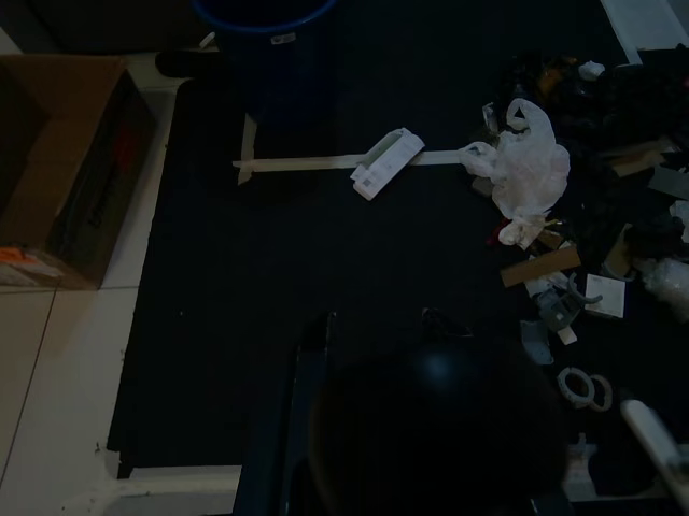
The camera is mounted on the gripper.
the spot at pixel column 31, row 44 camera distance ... 35.7 in.
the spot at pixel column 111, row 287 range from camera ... 29.5 in.
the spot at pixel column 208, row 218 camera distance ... 31.1 in.
